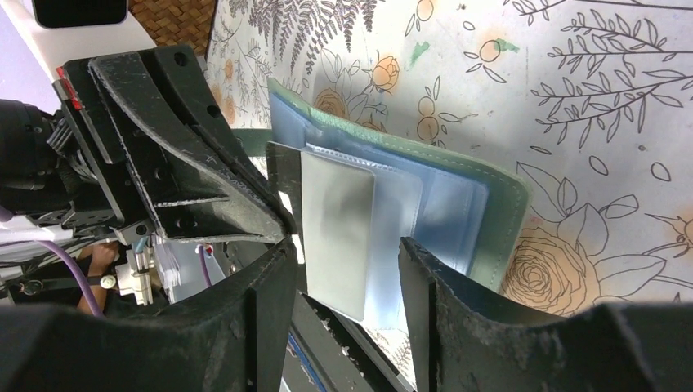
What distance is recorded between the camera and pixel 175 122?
175mm

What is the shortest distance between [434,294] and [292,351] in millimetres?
274

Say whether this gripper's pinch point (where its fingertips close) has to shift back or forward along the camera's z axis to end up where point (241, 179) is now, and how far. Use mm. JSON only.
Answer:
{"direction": "forward", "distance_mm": 24}

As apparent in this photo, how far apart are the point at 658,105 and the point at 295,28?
0.21 metres

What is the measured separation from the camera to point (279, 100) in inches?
6.90

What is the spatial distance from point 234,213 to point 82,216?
19.2 centimetres

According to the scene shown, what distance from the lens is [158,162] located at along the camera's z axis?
0.622 feet

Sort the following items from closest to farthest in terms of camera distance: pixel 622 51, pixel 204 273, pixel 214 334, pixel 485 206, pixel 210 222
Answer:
1. pixel 214 334
2. pixel 622 51
3. pixel 485 206
4. pixel 210 222
5. pixel 204 273

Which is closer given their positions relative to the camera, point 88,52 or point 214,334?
point 214,334

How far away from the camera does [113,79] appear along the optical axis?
16.3 cm

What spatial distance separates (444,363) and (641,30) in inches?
4.17

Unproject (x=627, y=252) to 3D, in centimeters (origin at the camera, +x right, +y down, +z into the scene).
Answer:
(8.7, 1.7, 11.0)

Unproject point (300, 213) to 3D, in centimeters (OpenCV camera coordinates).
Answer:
(-2.3, 0.6, 16.1)

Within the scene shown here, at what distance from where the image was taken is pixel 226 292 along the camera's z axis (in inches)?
3.40

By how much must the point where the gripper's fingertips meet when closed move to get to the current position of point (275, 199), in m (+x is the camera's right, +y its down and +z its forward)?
(-0.035, -0.018, 0.020)

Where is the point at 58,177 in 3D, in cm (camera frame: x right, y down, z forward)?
(-20.8, -1.6, 25.0)

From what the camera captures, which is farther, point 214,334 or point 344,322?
point 344,322

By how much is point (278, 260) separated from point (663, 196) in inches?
4.54

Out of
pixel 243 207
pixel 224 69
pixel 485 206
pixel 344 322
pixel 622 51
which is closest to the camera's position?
pixel 622 51

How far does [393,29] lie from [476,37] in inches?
1.86

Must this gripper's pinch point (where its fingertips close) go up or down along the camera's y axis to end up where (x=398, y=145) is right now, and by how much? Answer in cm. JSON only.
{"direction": "up", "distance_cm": 3.9}

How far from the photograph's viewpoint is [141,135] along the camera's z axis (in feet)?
0.60

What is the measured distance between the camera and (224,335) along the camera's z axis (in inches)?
2.52

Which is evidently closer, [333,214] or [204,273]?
[333,214]

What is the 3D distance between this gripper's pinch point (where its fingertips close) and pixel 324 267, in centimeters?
2.5

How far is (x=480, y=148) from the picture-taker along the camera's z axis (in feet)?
0.47

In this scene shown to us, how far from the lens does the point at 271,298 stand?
9.9 cm
